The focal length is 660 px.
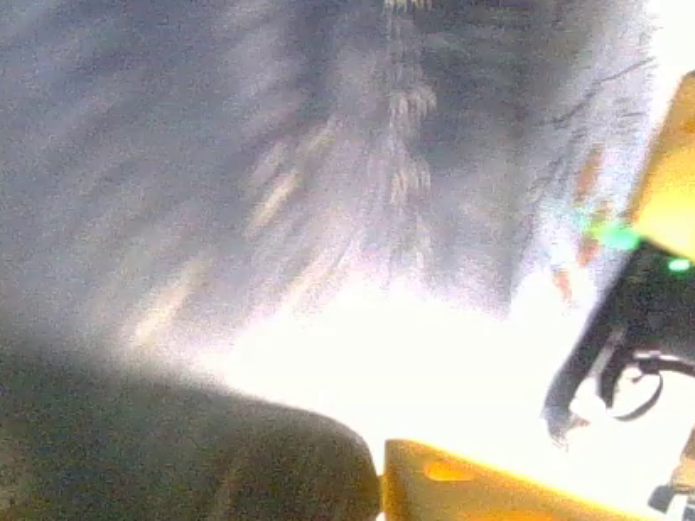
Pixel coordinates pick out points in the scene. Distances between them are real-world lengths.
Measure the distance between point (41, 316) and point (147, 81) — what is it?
3.5cm

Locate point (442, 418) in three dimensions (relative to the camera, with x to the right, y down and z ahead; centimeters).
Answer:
(2.9, 4.9, 21.2)

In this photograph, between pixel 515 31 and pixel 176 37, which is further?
pixel 515 31

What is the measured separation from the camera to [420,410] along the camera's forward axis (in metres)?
0.195

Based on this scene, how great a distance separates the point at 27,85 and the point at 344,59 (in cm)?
5.9

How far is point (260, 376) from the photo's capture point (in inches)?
4.94

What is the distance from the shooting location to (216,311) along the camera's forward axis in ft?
0.364

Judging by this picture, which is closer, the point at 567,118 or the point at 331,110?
the point at 331,110

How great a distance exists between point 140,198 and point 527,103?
0.414 ft

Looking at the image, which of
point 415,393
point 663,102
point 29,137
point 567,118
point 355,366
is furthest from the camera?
point 663,102

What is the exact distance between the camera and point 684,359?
346 millimetres

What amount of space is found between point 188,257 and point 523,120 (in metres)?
0.117

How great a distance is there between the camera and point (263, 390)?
5.02 inches

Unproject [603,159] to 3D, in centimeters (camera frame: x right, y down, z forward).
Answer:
(9.5, -3.8, 25.3)

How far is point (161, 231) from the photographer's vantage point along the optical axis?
0.097 meters

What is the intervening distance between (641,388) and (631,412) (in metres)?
0.033

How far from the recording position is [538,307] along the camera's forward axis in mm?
251

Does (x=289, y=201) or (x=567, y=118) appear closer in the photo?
(x=289, y=201)

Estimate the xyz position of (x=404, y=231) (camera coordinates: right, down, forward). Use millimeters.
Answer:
(13, -7, 154)

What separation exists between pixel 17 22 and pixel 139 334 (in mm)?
48

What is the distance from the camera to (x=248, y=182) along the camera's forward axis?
0.354 ft

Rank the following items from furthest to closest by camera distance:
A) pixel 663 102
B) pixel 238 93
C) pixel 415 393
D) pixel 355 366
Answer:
pixel 663 102, pixel 415 393, pixel 355 366, pixel 238 93

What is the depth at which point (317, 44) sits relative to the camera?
0.361ft
